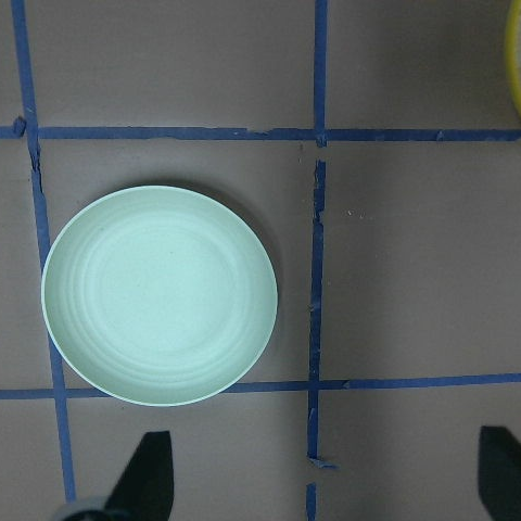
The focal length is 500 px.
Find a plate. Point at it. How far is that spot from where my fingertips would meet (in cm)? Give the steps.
Where the fingertips would meet: at (322, 443), depth ≈ 16.0 cm
Plate: at (161, 290), depth ≈ 45.8 cm
Ahead = object depth - fingertip depth = 45.8 - 16.0 = 29.8 cm
Right of the fingertips ≈ -12.3 cm
Down from the fingertips ≈ -3.2 cm
Straight-line distance = sqrt(ahead^2 + right^2 + down^2) = sqrt(29.8^2 + (-12.3)^2 + (-3.2)^2) = 32.4 cm
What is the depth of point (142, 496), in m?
0.119
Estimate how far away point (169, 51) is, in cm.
41.2
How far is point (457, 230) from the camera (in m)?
0.470
